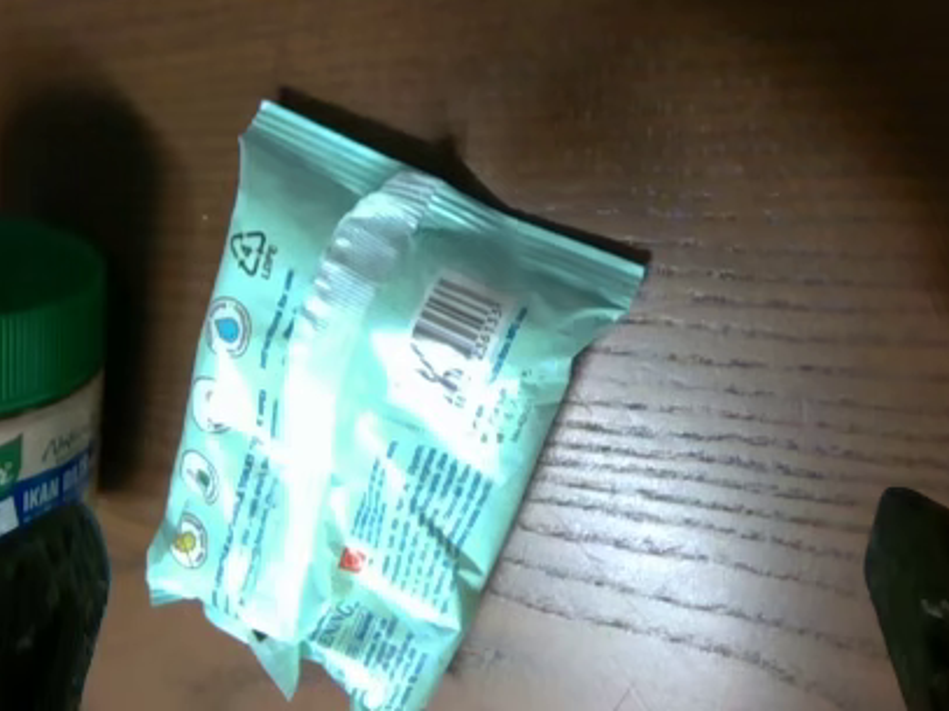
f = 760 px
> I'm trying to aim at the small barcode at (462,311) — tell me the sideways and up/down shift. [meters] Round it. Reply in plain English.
Jog 0.00 metres to the left and 0.01 metres up.
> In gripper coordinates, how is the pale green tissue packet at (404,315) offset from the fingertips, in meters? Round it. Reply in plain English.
0.01 metres to the left, 0.01 metres up and 0.05 metres forward from the fingertips.
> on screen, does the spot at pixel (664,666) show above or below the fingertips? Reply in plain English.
The spot at pixel (664,666) appears below the fingertips in the shot.
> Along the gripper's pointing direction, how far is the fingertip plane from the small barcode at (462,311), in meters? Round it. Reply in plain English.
About 0.05 metres along the axis.
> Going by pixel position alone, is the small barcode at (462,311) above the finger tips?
Yes.
